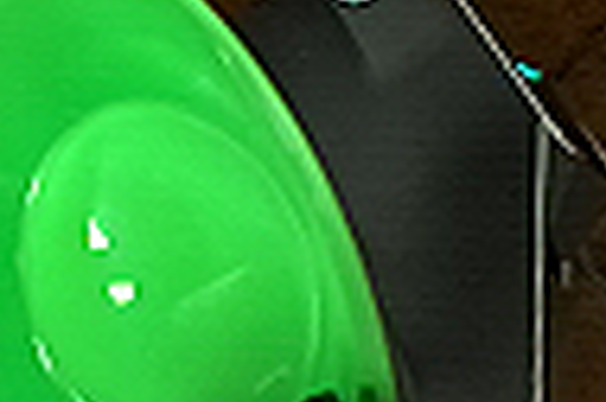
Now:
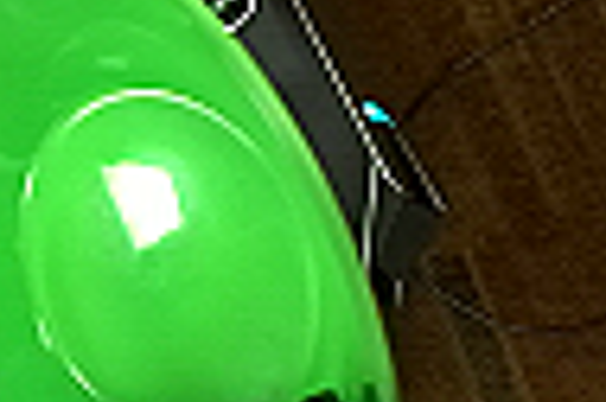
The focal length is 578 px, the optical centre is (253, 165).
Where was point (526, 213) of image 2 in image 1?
out of view
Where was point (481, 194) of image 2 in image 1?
out of view
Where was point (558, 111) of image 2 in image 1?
out of view
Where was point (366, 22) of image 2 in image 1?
out of view
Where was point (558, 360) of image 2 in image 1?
out of view
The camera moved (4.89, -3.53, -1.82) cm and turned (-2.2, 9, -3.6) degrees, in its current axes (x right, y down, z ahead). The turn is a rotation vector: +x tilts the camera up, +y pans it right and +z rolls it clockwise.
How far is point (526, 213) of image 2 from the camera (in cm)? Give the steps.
Same point in image 1: out of view, so can't triangulate
Estimated depth ≈ 74.1 cm
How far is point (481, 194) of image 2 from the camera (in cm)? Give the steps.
Same point in image 1: out of view, so can't triangulate
Estimated depth ≈ 75.7 cm
